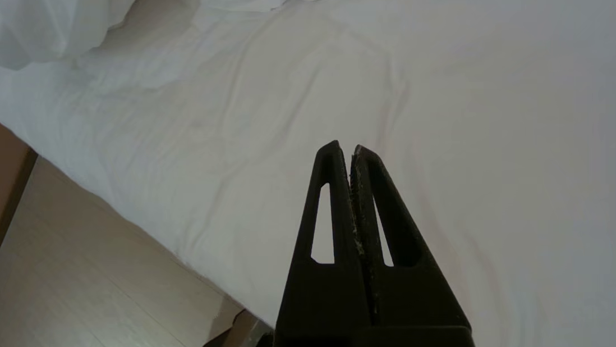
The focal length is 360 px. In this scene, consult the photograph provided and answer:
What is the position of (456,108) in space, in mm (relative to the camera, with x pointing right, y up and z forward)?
(125, 54, 300)

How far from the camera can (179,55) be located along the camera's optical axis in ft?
1.62

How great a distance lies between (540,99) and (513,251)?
0.12m

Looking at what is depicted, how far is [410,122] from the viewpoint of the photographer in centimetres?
31.7

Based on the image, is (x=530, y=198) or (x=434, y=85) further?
(x=434, y=85)

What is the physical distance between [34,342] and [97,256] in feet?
1.96

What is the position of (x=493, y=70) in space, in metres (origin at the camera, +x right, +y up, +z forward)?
(0.152, 0.084, 0.291)

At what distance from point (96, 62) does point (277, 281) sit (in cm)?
47.5

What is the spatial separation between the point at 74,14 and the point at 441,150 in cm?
39.8

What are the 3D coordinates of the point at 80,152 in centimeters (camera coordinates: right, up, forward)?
(-35.1, 3.2, 57.3)

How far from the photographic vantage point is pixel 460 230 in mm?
281

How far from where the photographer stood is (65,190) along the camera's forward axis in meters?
1.81

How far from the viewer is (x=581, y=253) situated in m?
0.24

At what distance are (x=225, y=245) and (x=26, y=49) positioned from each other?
0.32 metres

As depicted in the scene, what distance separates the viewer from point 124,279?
1.52 meters

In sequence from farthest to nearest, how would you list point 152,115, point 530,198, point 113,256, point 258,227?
point 113,256 > point 152,115 > point 258,227 > point 530,198

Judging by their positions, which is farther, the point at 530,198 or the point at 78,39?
the point at 78,39

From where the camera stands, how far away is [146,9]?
21.68 inches

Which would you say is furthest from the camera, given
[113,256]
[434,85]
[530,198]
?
[113,256]

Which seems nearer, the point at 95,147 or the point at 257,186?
the point at 257,186

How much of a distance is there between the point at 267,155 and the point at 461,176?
19.5 cm

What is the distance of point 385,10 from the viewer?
34.9 cm

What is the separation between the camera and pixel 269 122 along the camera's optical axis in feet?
1.29
